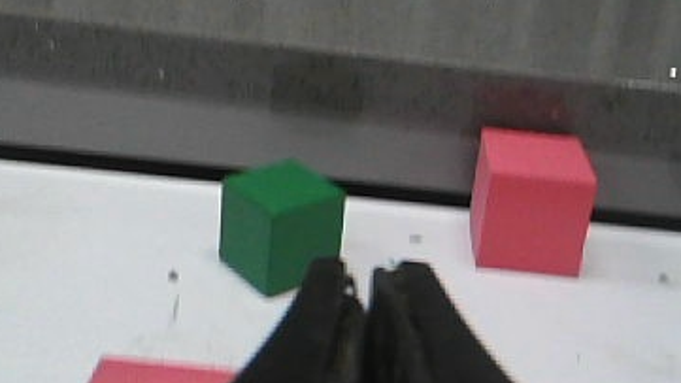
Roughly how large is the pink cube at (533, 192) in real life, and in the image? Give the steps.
True size ≈ 8.3 cm
Edges: (526, 271), (540, 134)
Size in pixels = √((540 - 526)² + (271 - 134)²) = 138 px
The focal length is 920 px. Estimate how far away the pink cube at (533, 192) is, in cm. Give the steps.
Distance = focal length × true size / size in pixels = 920 × 8.3 / 138 = 55.3 cm
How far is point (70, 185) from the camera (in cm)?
56.6
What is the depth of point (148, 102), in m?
0.579
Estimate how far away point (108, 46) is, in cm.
56.5
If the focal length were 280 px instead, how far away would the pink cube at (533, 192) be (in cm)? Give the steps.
Distance = focal length × true size / size in pixels = 280 × 8.3 / 138 = 16.8 cm
